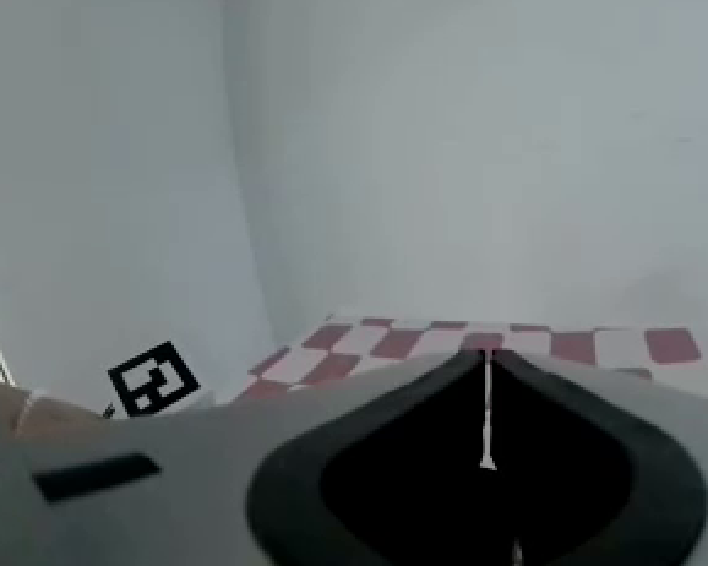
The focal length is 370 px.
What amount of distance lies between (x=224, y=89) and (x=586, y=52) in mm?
1535

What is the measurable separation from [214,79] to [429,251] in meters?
1.22

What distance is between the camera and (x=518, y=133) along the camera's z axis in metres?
0.93

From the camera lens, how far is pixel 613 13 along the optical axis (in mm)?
626

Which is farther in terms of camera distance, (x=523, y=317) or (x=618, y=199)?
(x=523, y=317)

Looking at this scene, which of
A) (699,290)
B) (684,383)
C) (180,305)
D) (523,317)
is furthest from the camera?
(180,305)

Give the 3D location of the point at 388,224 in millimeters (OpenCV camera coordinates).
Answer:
(117, -206, 1335)

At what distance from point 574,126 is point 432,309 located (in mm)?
820

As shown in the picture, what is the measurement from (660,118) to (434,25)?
0.75 metres

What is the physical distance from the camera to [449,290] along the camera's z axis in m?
1.30

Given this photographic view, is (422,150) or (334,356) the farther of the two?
(422,150)

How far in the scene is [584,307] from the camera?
1036 millimetres

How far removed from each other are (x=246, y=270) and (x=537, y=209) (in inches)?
53.72

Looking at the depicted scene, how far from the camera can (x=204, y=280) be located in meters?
1.70

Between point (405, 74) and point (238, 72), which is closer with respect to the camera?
point (405, 74)

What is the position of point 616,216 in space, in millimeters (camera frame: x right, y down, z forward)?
(729, -151, 863)

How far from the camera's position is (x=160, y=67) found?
135.2 cm

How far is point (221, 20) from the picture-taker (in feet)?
4.85

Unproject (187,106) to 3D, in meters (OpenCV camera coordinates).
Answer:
(-0.743, -0.682, 1.484)

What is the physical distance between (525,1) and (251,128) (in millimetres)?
1247

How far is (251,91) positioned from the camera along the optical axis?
1.51 meters

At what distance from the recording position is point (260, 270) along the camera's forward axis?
74.20 inches

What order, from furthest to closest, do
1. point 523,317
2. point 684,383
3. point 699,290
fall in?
point 523,317, point 699,290, point 684,383
